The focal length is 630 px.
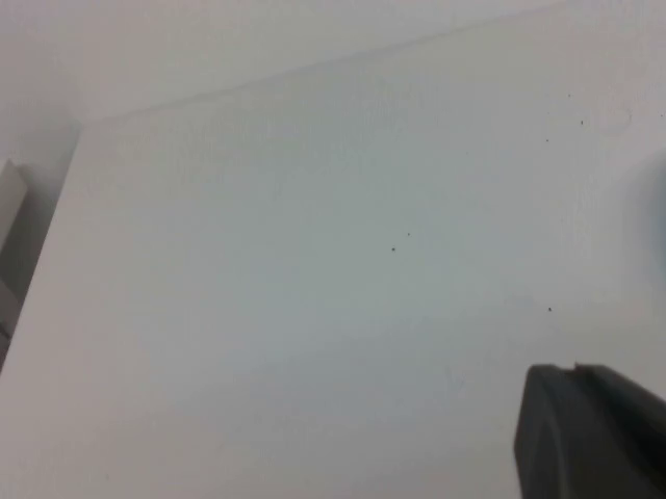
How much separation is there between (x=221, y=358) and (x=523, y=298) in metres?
0.16

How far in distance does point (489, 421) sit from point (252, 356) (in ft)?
0.41

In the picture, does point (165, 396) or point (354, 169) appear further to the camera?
point (354, 169)

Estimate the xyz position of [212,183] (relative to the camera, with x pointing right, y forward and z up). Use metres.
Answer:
(-0.090, 0.467, 0.053)

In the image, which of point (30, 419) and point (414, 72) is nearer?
point (30, 419)

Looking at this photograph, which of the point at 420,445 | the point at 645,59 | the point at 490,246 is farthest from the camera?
the point at 645,59

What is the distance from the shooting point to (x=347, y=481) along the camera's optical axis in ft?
0.87

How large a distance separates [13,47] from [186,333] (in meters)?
0.33

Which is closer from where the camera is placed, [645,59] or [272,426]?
[272,426]

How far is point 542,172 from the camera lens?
38.0 centimetres

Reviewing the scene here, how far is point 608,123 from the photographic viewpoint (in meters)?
0.40

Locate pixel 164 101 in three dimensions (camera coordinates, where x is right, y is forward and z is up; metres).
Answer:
(-0.154, 0.574, 0.140)

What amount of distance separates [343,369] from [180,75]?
35.8 cm

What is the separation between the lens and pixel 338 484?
0.27 meters

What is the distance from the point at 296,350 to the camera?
325 millimetres

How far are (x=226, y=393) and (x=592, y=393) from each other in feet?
0.79

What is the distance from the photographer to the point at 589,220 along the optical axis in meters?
0.34

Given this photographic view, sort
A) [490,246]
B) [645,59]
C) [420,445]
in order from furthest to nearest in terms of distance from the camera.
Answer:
[645,59] > [490,246] > [420,445]

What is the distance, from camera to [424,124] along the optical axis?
1.487 ft

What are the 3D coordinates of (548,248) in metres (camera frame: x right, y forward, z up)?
(0.111, 0.332, 0.004)

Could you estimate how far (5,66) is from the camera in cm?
53.5

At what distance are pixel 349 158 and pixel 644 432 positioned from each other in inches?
14.46

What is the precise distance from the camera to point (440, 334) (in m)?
0.31
